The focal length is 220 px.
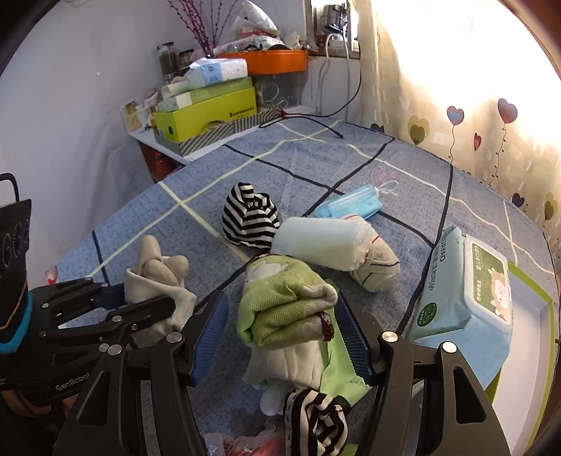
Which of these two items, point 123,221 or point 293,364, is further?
point 123,221

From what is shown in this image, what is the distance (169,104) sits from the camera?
408mm

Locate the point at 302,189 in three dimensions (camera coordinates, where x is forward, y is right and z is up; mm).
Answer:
(306, 33, 70)

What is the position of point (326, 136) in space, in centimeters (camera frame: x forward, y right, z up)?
(43.7, 10.4, 22.7)

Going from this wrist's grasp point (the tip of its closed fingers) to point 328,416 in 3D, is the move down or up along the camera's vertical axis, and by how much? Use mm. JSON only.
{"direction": "down", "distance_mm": 72}

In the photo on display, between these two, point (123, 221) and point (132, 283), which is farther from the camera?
point (123, 221)

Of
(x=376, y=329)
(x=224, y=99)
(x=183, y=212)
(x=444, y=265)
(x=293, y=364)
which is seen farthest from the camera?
(x=224, y=99)

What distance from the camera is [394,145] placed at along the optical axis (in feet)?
1.34

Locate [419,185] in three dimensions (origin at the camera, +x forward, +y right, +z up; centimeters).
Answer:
(31.2, 24.3, 9.2)

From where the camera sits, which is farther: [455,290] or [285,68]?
[285,68]

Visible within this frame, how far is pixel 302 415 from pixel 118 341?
4.45 inches

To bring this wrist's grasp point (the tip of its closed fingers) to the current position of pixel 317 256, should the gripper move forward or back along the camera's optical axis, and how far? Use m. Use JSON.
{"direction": "forward", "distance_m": 0.064}

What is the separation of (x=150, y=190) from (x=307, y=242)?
1.015 feet

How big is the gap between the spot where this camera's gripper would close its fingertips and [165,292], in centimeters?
8.8

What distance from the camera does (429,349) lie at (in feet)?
0.21

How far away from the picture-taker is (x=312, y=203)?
0.28 metres

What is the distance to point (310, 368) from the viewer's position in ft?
0.39

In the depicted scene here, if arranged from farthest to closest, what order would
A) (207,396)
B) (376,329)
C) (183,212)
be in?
(183,212)
(207,396)
(376,329)

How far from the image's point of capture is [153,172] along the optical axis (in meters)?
0.93

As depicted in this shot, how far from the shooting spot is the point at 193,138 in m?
0.42

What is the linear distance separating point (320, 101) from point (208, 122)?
40.0 cm

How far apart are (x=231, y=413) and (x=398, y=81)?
2.210 ft

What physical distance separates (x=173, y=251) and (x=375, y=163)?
1.189 ft

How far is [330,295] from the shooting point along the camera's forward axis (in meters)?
0.11

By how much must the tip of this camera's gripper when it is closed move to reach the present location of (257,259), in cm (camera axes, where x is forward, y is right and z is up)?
(6.8, -2.1, 1.8)

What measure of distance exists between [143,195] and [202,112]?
27.6cm

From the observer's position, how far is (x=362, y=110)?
0.47 m
